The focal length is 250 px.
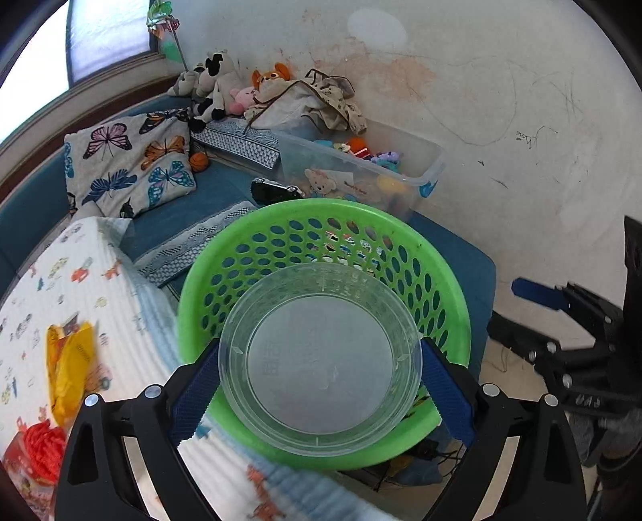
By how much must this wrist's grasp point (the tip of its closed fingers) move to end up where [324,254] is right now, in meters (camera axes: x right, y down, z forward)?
(0.005, -0.060, 0.202)

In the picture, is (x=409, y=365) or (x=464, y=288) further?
(x=464, y=288)

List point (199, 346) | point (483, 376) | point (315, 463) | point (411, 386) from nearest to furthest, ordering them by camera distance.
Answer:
point (411, 386) < point (315, 463) < point (199, 346) < point (483, 376)

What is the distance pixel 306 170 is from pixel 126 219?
465 mm

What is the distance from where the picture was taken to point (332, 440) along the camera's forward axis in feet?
0.316

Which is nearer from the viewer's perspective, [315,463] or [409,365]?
[409,365]

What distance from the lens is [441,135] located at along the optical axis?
58.5 cm

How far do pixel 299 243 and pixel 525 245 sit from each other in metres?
0.757

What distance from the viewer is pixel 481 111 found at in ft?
1.507

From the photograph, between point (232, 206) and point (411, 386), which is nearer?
point (411, 386)

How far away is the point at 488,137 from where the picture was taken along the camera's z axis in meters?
0.496

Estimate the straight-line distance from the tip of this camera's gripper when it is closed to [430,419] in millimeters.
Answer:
119

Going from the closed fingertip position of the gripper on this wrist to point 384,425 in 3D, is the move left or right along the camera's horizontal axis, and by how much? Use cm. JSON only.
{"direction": "right", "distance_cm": 3.0}

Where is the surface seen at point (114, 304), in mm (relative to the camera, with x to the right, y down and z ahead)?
(-211, 32, 187)

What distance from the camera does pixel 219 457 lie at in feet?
0.409

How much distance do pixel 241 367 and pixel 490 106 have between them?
77.2 cm

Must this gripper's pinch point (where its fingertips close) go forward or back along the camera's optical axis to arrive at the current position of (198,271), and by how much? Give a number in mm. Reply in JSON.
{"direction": "forward", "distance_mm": 75}

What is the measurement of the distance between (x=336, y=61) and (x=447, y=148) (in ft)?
1.525

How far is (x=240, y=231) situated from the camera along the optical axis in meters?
0.243

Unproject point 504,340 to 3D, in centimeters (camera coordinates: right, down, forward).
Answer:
(11.8, 4.3, 12.2)

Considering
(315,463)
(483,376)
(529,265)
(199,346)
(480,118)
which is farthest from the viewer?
(483,376)

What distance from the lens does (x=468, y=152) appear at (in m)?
0.563

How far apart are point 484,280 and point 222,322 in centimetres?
72.2

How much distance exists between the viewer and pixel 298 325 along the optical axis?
12.0 cm

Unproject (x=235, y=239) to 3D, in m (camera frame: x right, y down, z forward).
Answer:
(-0.086, -0.034, 0.240)

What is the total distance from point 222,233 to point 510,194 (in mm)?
763

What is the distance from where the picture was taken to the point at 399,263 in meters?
0.289
